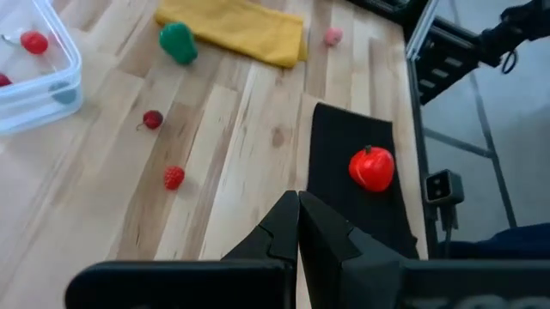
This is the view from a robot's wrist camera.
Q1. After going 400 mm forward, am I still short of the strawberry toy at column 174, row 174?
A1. no

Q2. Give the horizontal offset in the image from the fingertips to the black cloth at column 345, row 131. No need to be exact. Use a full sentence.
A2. In the left-right direction, the black cloth at column 345, row 131 is displaced from the claw by 95 mm right.

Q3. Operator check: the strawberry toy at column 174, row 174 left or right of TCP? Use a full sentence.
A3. Measured against the claw, the strawberry toy at column 174, row 174 lies left.

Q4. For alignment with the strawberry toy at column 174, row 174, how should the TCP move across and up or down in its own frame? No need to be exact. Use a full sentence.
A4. The alignment correction needed for the strawberry toy at column 174, row 174 in the gripper's own frame is 126 mm left and 71 mm down.

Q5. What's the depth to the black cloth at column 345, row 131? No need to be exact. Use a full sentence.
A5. The scene depth at the black cloth at column 345, row 131 is 435 mm.

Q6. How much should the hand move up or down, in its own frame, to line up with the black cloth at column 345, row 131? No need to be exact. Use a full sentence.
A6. The gripper's vertical error to the black cloth at column 345, row 131, expressed in its own frame, is 56 mm down.

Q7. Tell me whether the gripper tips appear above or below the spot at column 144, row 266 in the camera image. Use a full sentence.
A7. In the camera image, the gripper tips are above the spot at column 144, row 266.

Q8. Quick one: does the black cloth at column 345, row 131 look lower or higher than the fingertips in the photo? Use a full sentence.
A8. In the photo, the black cloth at column 345, row 131 appears higher than the fingertips.

